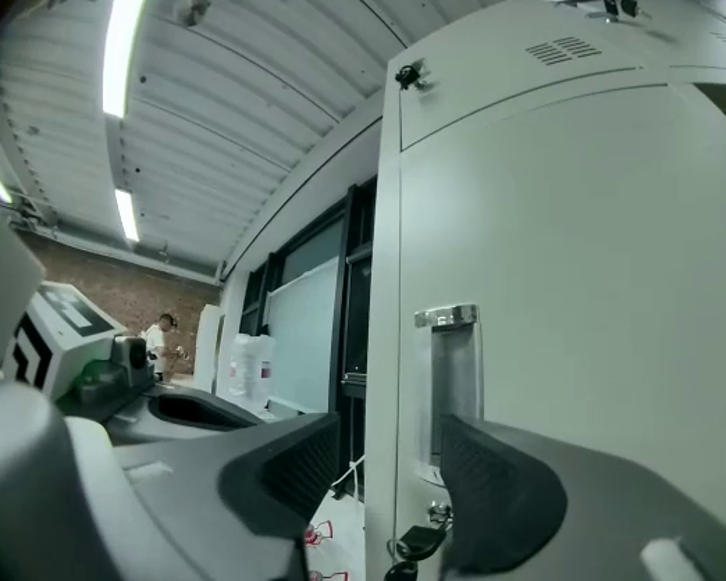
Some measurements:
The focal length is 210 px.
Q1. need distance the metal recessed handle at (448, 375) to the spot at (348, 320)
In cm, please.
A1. 118

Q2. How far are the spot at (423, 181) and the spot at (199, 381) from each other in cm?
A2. 378

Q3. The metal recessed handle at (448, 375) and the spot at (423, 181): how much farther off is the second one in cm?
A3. 6

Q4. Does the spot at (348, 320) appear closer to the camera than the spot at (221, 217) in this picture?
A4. yes

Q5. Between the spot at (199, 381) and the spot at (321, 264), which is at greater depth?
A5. spot at (199, 381)

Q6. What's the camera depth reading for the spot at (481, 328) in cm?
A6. 10

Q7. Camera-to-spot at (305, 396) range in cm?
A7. 153

